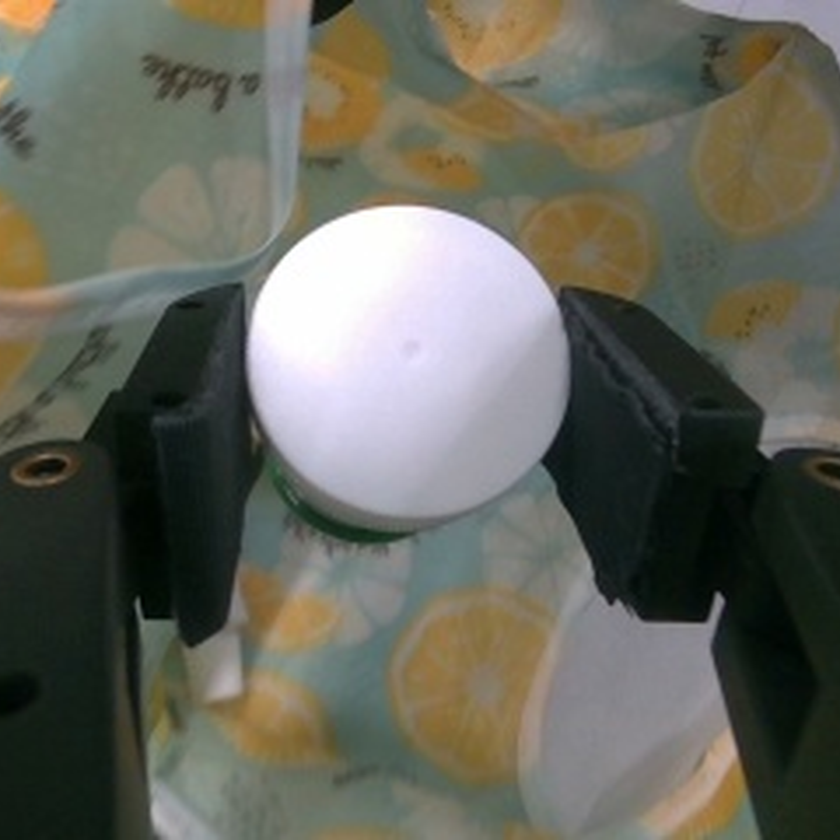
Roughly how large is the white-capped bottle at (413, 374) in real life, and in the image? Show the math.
Real size ≈ 3.7 cm
Edge pixels: (336, 219), (478, 504)
Size in the image = √((478 - 336)² + (504 - 219)²) = 318 px
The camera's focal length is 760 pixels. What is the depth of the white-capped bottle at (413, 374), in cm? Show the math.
Depth = focal length · real size / size in the image = 760 · 3.7 / 318 = 8.8 cm
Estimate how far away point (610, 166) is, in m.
0.276
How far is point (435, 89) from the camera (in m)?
0.286
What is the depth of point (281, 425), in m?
0.084
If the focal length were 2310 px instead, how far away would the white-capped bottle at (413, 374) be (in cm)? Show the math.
Depth = focal length · real size / size in the image = 2310 · 3.7 / 318 = 26.9 cm
